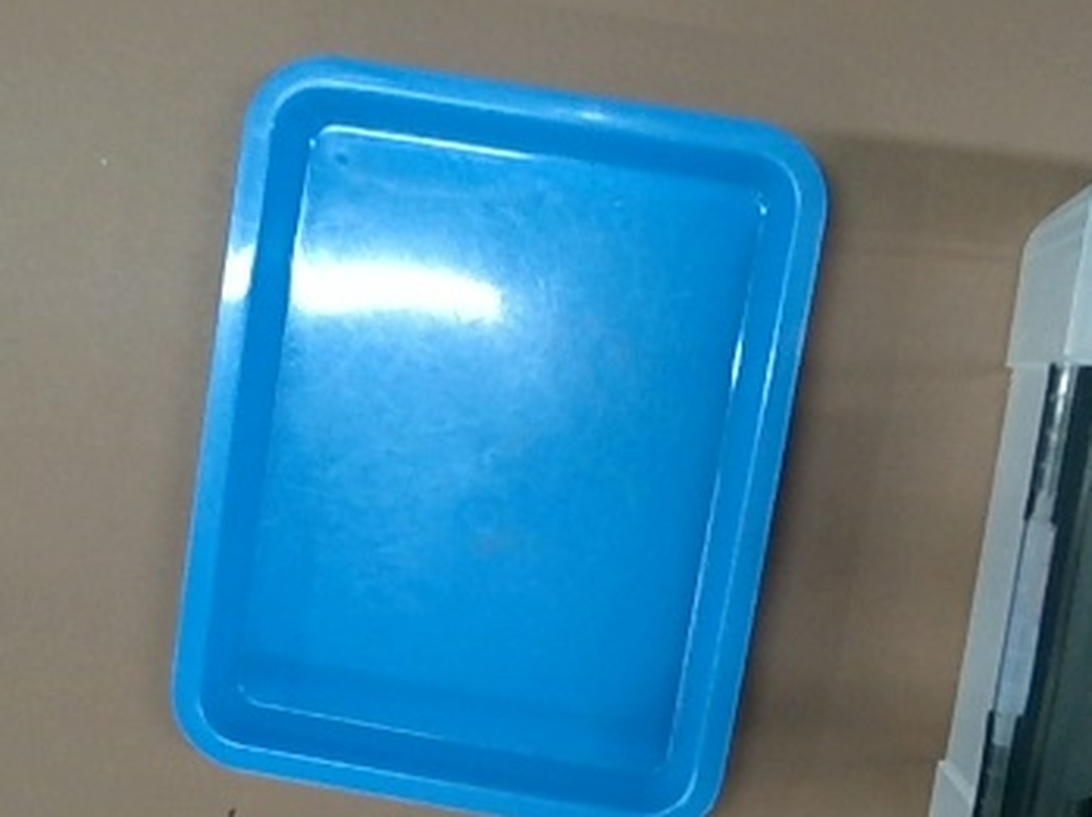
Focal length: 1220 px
Operator: will need to grip the tray, how wide is it
Robot: 264 mm
Operator: How far is the handle from where the picture was taken?
Robot: 406 mm
Operator: Say the depth of the tray.
Robot: 583 mm
